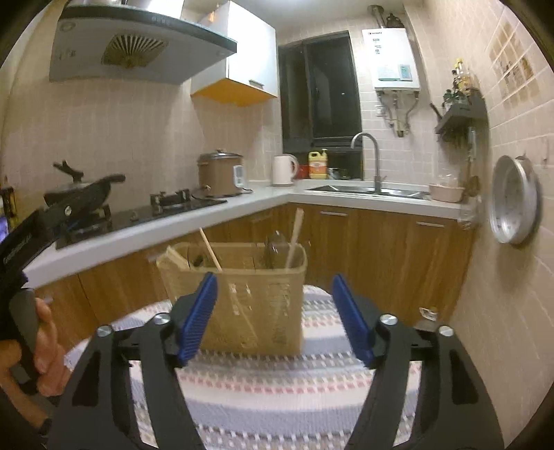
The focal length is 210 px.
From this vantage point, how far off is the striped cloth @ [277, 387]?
0.209 m
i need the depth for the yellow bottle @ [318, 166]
1.626 m
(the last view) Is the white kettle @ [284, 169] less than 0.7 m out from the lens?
No
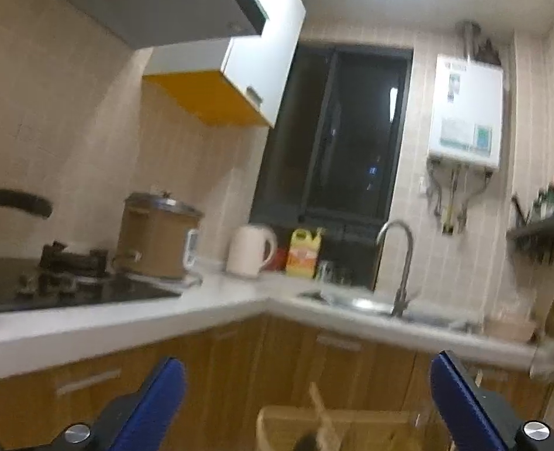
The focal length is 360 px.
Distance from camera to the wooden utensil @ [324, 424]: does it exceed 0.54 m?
No
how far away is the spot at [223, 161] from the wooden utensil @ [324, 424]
1.495 m
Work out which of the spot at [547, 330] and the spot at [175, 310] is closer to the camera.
The spot at [175, 310]
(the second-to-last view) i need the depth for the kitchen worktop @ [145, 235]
0.525 m
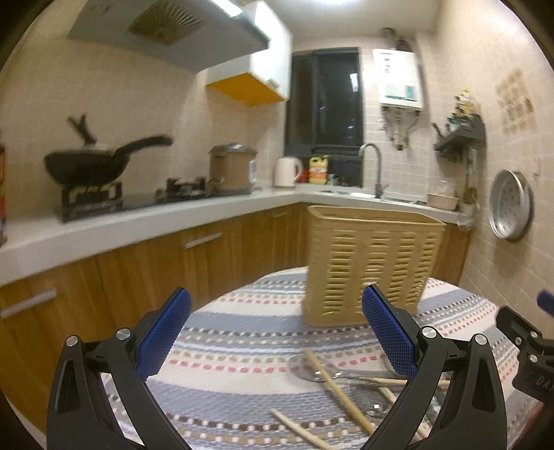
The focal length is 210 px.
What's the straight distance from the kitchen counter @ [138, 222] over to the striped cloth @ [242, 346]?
0.303 m
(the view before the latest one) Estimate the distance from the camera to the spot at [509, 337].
1.022 m
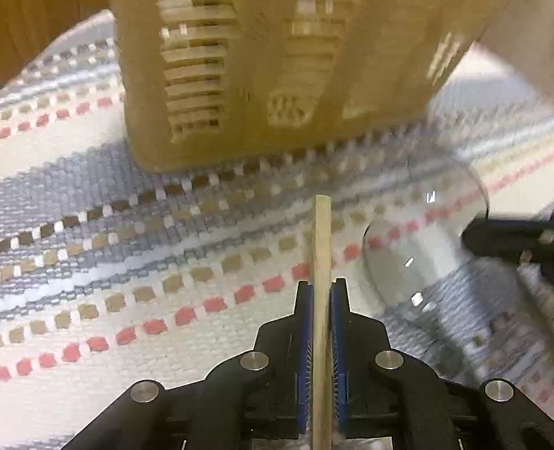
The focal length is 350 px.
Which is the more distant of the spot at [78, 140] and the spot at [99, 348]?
The spot at [78, 140]
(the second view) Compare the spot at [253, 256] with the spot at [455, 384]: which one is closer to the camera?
The spot at [455, 384]
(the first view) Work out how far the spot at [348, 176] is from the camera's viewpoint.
1.544 m
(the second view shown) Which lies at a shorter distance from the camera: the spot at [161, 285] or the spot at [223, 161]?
The spot at [161, 285]
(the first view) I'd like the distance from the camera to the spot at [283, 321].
0.243 m
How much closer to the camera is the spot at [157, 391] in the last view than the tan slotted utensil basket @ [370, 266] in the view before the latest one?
0.162 m
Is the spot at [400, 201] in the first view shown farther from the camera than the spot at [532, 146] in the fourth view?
Yes
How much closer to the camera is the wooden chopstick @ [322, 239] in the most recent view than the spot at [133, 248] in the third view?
0.219 m
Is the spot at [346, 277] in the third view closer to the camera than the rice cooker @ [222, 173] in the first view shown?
Yes
